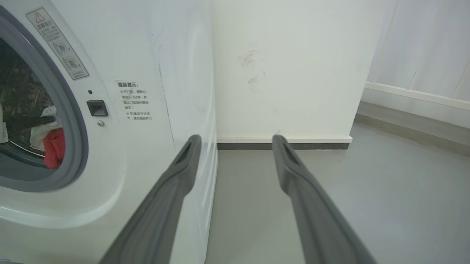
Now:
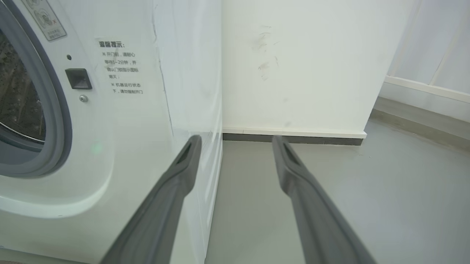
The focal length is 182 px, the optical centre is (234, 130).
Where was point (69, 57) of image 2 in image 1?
[90, 91]
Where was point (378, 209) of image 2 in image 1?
[364, 208]
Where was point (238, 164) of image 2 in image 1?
[233, 172]
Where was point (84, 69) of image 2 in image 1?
[102, 101]
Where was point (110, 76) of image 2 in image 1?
[126, 107]
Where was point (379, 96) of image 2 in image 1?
[363, 101]
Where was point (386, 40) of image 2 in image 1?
[363, 52]
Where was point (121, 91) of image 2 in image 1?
[134, 118]
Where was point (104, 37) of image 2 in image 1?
[122, 79]
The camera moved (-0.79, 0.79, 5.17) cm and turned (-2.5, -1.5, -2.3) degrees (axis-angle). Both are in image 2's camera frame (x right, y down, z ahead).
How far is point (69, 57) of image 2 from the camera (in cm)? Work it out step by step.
Same point in image 1: (90, 91)
Lens distortion: too large to triangulate
Depth by eye ≈ 17.7 cm
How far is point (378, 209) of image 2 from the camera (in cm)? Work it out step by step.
Same point in image 1: (364, 208)
Lens distortion: too large to triangulate
Depth by eye ≈ 59.3 cm
